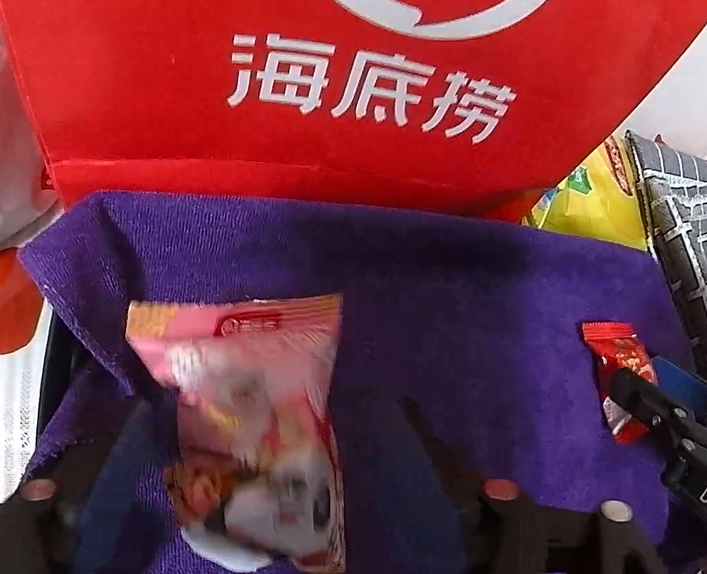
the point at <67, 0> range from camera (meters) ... 0.072
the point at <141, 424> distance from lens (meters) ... 0.088
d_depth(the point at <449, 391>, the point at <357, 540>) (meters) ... 0.041
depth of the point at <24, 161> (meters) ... 0.137
